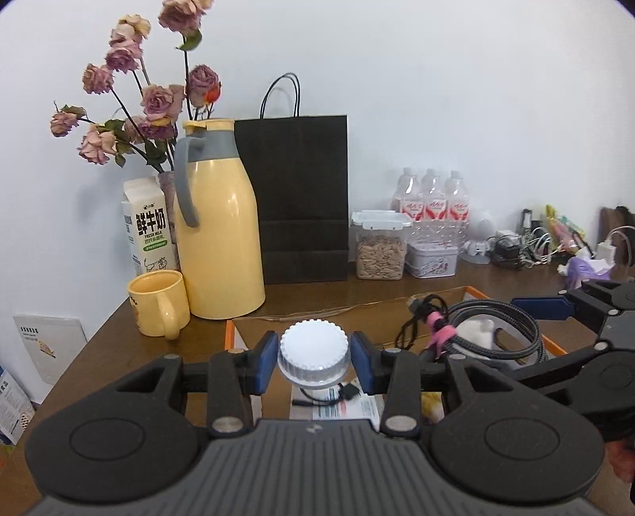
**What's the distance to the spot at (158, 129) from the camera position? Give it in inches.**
That's 15.8 in.

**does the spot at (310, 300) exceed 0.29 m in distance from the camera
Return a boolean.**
true

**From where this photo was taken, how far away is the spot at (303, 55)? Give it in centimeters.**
About 54.3 cm.

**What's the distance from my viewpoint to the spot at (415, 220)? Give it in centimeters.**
Approximately 64.1 cm.

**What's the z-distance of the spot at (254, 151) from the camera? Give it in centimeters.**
The depth is 52.6 cm.

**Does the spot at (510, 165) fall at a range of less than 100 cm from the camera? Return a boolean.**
true

